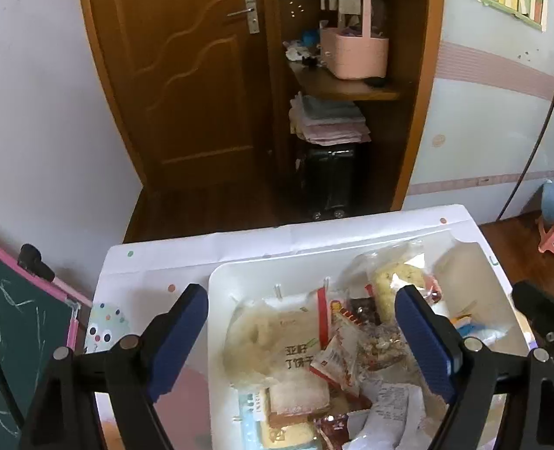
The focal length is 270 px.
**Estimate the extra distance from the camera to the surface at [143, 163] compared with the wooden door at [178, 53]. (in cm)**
42.8

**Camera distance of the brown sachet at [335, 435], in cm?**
18.6

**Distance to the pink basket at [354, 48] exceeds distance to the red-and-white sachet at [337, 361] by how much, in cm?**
42.1

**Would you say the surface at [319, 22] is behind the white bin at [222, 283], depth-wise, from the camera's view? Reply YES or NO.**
YES

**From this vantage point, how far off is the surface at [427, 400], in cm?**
19.6

